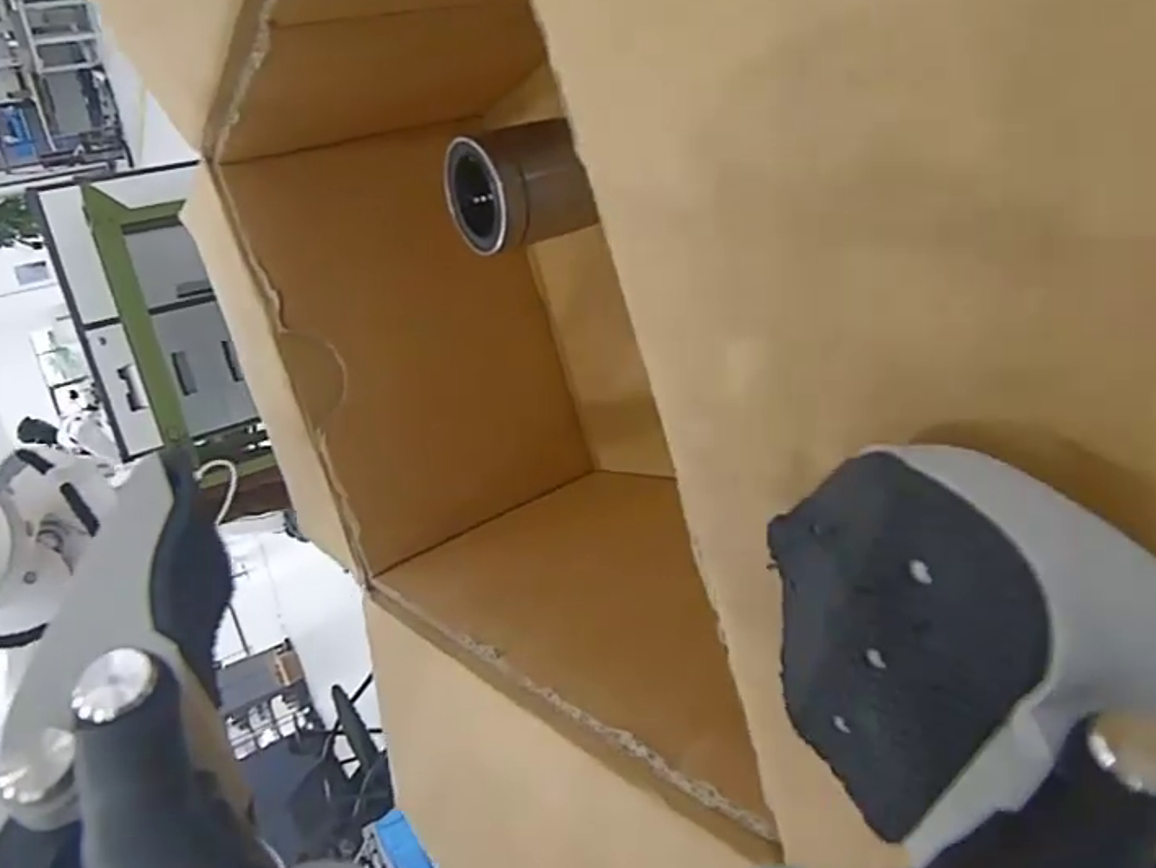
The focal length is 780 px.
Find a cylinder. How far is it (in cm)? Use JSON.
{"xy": [507, 188], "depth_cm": 31.3}
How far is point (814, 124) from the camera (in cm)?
9.7
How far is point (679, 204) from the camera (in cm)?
11.7
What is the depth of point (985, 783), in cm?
7.2
